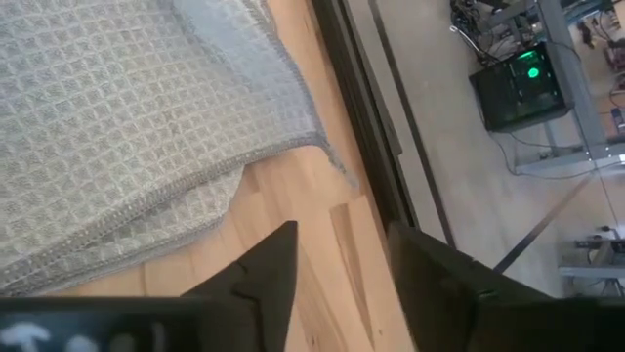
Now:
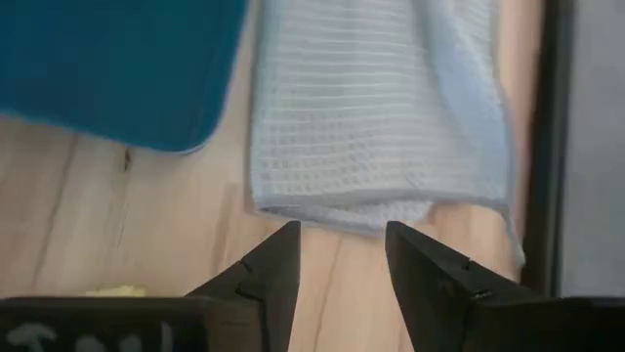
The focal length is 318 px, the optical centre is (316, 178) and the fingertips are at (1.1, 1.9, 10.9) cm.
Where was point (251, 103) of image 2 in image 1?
out of view
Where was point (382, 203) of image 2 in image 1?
[173, 203]
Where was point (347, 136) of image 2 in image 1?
[75, 140]
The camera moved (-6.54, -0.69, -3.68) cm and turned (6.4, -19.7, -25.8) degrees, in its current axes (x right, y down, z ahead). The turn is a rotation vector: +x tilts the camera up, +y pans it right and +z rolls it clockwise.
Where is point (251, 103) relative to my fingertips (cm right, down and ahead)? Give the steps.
Same point in image 1: out of view, so can't triangulate
Depth ≈ 19.3 cm
Right of the camera = (x - centre x) * depth / focal length = (251 - 316) * 19.3 / 318 = -3.9 cm
Down from the camera = (y - centre y) * depth / focal length = (103 - 178) * 19.3 / 318 = -4.6 cm
From the fingertips = (right, down, depth) - fingertips = (-3.9, -4.6, 19.3) - (1.1, 1.9, 10.9) = (-5.0, -6.5, 8.4) cm
Between the fingers? no
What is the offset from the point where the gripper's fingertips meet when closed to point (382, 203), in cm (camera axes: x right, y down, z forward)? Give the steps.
Same point in image 1: (173, 203)
Lens distortion: small
Corrected for the turn = (173, 203) rotated by (-6.4, 19.7, 25.8) degrees = (283, 198)
Disparity in x = 283 - 382 = -99 px
Pixels from centre = 283 - 316 = -33 px
Depth = (focal length * move right - pixels from centre * move ahead) / disparity = (318 * (-6.54) - (-33) * (-3.68)) / (-99) = (-2079.72 - 121.44) / (-99) = -2201.16 / (-99) = 22.2 cm
Right of the camera = (x - centre x) * depth / focal length = (382 - 316) * 22.2 / 318 = 4.6 cm
Down from the camera = (y - centre y) * depth / focal length = (203 - 178) * 22.2 / 318 = 1.7 cm
From the fingertips = (right, down, depth) - fingertips = (4.6, 1.7, 22.2) - (1.1, 1.9, 10.9) = (3.5, -0.2, 11.3) cm
Between the fingers? no
